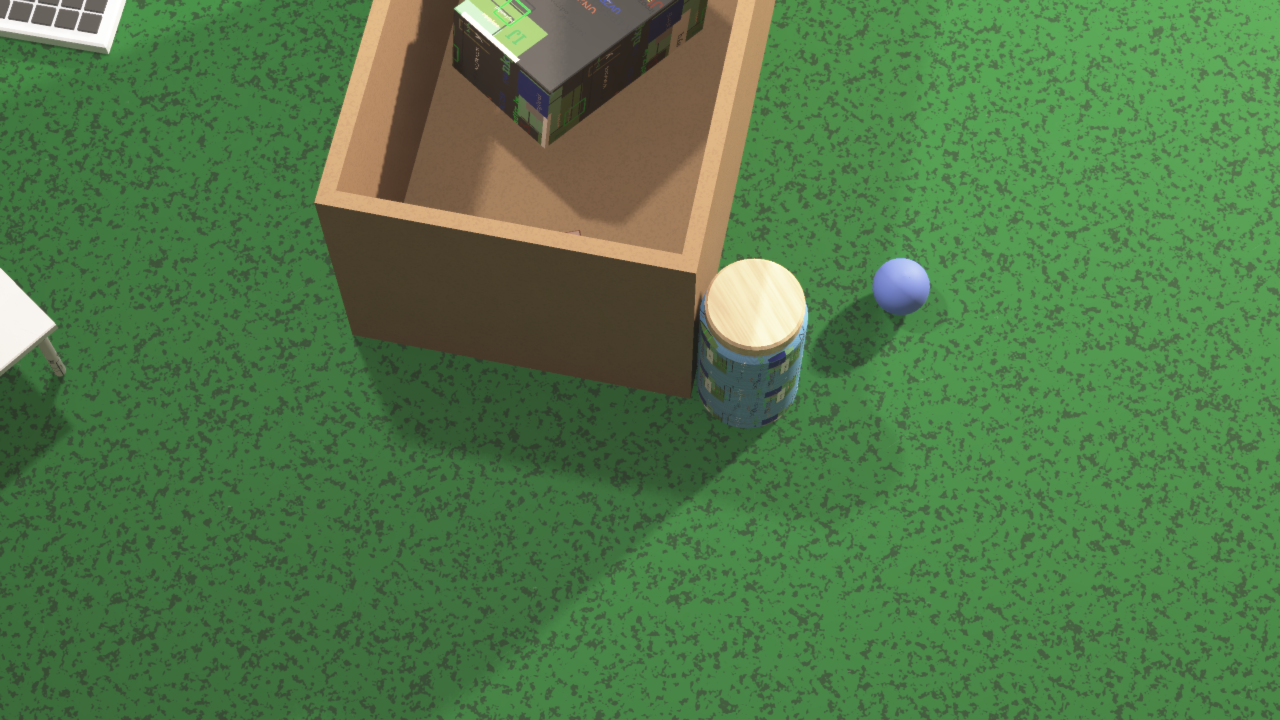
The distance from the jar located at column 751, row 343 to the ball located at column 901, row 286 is 0.2 m.
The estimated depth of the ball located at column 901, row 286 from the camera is 1.7 m.
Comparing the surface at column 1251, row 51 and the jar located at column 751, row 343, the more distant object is the surface at column 1251, row 51.
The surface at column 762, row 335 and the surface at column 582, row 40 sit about 0.3 m from each other.
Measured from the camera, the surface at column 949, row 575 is 1.7 m away.
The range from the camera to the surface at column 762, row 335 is 1.6 m.
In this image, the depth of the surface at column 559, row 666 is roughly 1.7 m.
